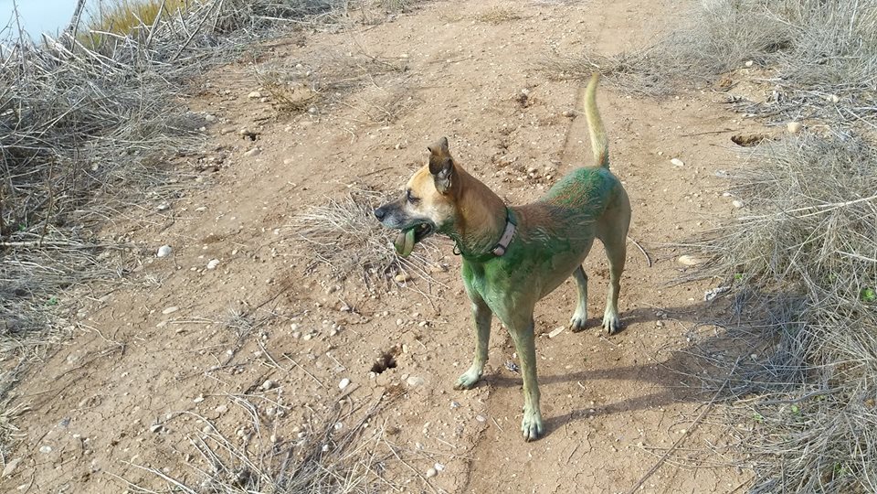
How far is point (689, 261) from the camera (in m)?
4.40
